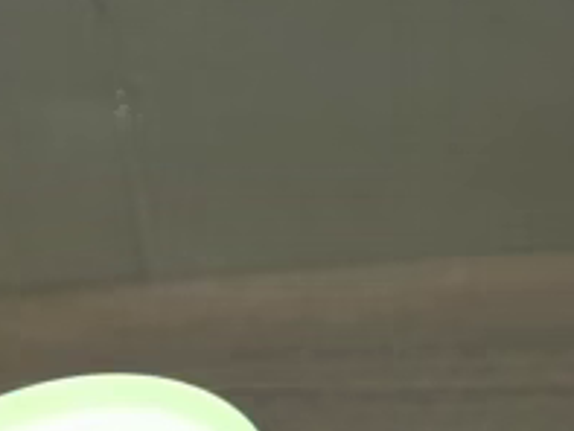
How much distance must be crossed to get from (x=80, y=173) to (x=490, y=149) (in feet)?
0.87

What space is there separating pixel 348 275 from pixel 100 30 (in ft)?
0.73

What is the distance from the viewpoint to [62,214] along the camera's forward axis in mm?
642

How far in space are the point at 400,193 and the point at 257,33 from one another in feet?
0.44

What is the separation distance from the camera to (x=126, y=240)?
645 mm

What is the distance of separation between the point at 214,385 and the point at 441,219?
0.652 ft

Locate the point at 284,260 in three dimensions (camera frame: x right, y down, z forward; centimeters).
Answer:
(-0.3, 3.1, 63.9)

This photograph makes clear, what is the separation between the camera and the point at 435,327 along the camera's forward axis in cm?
54.6

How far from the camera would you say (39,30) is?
60.3cm

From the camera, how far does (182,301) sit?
24.25 inches

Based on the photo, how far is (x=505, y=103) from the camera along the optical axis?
0.59m

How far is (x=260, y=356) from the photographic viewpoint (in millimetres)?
534

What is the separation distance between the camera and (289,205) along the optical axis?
24.63 inches

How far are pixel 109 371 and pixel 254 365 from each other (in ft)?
0.28

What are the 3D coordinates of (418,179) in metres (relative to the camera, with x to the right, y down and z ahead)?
(0.081, -0.022, 0.613)

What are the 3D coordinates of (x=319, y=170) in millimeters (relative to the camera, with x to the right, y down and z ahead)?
(19, -28, 617)

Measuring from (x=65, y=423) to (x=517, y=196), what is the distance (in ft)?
1.06

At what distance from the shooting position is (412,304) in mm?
573

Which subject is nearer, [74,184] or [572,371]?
[572,371]
